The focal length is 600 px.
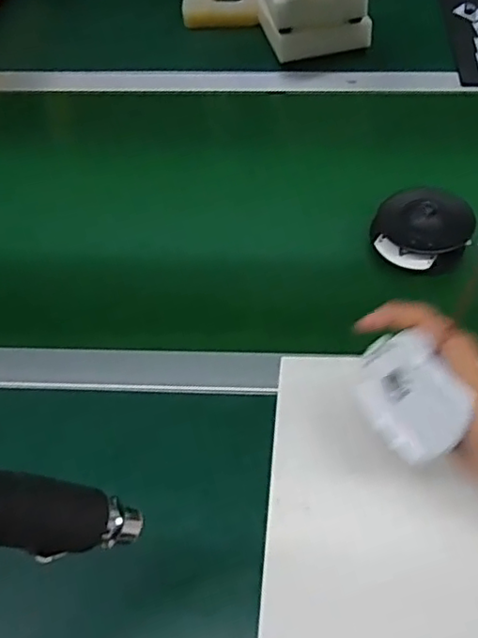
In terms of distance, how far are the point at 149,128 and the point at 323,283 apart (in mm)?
453

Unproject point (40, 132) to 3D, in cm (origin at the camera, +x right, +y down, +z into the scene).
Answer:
(-35.6, -34.1, 111.5)

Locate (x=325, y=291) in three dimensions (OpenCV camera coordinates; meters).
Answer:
(0.144, -0.047, 0.985)

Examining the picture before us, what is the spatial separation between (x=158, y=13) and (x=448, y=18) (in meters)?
0.459

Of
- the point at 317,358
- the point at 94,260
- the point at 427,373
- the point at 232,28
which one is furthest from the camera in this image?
the point at 94,260

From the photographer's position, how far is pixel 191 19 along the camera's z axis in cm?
86.6

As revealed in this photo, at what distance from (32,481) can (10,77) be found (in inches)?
29.36

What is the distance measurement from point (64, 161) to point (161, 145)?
0.184 metres

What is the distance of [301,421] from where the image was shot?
1.694ft

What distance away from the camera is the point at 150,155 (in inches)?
45.68

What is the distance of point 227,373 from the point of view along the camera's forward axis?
0.557m

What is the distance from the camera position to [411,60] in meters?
0.813

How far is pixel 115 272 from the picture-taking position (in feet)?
4.112

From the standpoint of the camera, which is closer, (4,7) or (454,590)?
(454,590)

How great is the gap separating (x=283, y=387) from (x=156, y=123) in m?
0.757

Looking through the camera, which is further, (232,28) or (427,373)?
(232,28)

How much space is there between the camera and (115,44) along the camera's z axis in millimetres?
944

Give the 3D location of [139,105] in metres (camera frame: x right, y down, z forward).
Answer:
(-0.183, -0.398, 1.118)

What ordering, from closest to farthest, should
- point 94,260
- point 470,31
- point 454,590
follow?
1. point 454,590
2. point 470,31
3. point 94,260

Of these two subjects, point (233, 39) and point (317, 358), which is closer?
point (317, 358)

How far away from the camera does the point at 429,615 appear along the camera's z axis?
472 millimetres

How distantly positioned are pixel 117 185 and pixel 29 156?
0.164m

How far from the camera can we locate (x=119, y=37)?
37.36 inches
